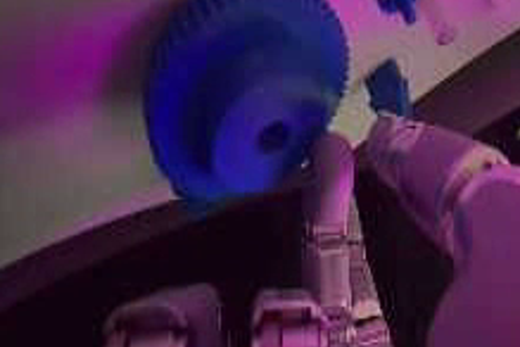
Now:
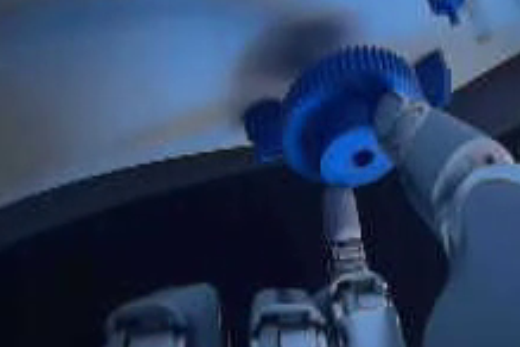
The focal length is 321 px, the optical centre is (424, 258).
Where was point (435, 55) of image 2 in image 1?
[388, 64]
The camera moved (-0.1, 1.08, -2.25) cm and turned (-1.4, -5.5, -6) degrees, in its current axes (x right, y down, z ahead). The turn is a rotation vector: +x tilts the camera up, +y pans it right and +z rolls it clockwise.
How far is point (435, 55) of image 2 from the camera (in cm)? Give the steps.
Same point in image 1: (388, 64)
Lens distortion: too large to triangulate
Estimated depth ≈ 16.8 cm
